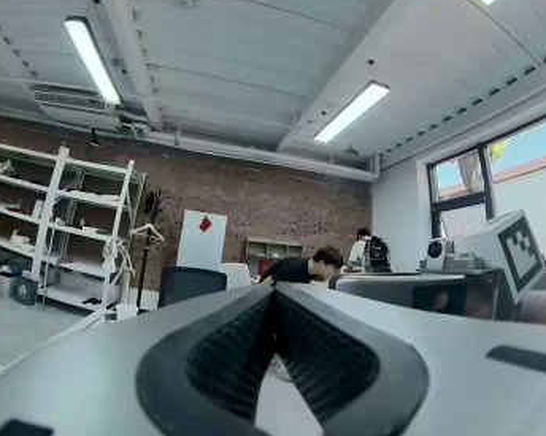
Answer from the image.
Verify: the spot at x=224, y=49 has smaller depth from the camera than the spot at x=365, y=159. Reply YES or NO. YES
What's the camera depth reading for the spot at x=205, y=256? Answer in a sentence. The z-distance from the camera to the spot at x=205, y=256 is 2.88 m.
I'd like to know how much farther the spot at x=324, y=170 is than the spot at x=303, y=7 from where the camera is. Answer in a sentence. The spot at x=324, y=170 is more remote from the camera than the spot at x=303, y=7 by 2.42 m.
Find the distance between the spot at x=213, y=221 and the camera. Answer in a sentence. The distance from the camera to the spot at x=213, y=221 comes out to 2.94 m.
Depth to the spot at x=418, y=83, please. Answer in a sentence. In camera coordinates, the spot at x=418, y=83 has a depth of 1.96 m.
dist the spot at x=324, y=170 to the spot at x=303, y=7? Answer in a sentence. Between the spot at x=324, y=170 and the spot at x=303, y=7, the distance is 2.60 m.
